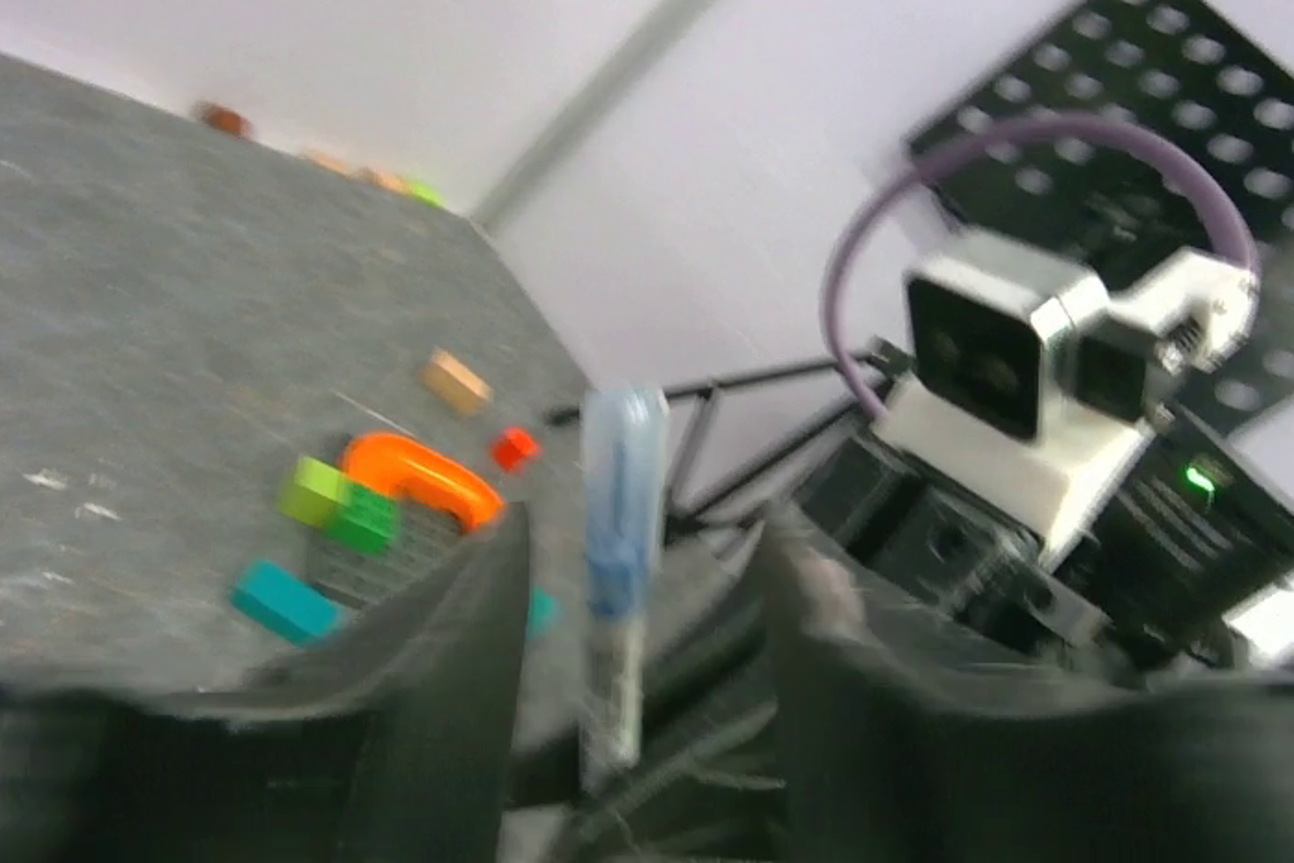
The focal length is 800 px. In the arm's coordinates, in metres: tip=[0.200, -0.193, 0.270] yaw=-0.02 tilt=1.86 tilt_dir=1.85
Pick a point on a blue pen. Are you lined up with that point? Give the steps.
Blue pen: at (628, 410)
Spot straight below the gripper: below the picture
Error right in the picture ≈ -0.020 m
Error up in the picture ≈ -0.008 m (measured parallel to the ground, though from here the point appears above the landing spot)
Picture right, in the arm's axes = (cos(yaw), sin(yaw)) = (cos(-0.02), sin(-0.02)) = (1.000, -0.020)
Picture up, in the arm's axes = (-sin(yaw), cos(yaw)) = (0.020, 1.000)
Move = error right * picture right + error up * picture up = -0.020 * (1.000, -0.020) + (-0.008) * (0.020, 1.000) = (-0.020, -0.008) m
Goal = tip + move = (0.200, -0.193) + (-0.020, -0.008) = (0.180, -0.201) m
Distance to move = sqrt((-0.020)^2 + (-0.008)^2) = 0.022 m
Lined up (within 0.02 m)? 0.022 >= 0.02, so no
